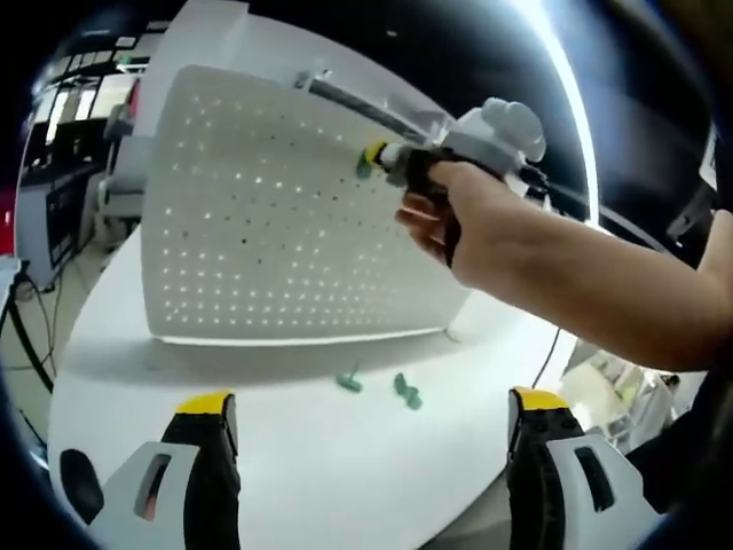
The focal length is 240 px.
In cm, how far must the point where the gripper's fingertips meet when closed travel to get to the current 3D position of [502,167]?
17.0

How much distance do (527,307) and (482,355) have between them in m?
0.59

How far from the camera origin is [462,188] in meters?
0.15

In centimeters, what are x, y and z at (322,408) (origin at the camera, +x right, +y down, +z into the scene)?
(-6.8, 18.4, 31.2)

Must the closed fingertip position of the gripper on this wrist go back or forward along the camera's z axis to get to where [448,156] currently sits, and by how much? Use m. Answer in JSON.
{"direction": "forward", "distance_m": 0.047}

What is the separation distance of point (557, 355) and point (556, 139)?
3.28m

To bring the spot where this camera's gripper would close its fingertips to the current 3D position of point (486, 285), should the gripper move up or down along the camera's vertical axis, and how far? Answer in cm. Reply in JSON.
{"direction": "up", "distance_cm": 4.7}

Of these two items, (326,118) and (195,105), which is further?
(326,118)

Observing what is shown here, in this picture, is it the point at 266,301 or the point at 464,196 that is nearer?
the point at 464,196

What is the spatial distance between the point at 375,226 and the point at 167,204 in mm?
291

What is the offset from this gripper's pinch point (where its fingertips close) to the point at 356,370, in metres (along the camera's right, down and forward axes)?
(-0.021, 0.108, 0.286)

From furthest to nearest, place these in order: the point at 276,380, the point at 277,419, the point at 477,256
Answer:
the point at 276,380 → the point at 277,419 → the point at 477,256

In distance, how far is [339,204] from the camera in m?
0.32

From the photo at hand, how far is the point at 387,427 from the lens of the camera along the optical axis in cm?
31.9

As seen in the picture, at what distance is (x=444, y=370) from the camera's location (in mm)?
500

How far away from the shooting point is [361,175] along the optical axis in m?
0.31

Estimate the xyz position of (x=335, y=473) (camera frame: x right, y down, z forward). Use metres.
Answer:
(-0.042, 0.233, 0.225)

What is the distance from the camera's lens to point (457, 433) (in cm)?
34.2

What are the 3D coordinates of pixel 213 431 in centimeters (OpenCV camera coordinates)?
(-5.7, 5.5, 6.3)

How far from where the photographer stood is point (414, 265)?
45.7cm

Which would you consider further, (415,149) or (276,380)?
(276,380)

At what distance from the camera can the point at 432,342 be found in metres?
0.59

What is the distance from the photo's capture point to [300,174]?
0.27 m

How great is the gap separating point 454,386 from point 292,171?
48.7 cm

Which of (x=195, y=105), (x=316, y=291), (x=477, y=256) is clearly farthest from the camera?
(x=316, y=291)

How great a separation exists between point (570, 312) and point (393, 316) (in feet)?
1.42

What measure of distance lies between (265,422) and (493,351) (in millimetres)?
661
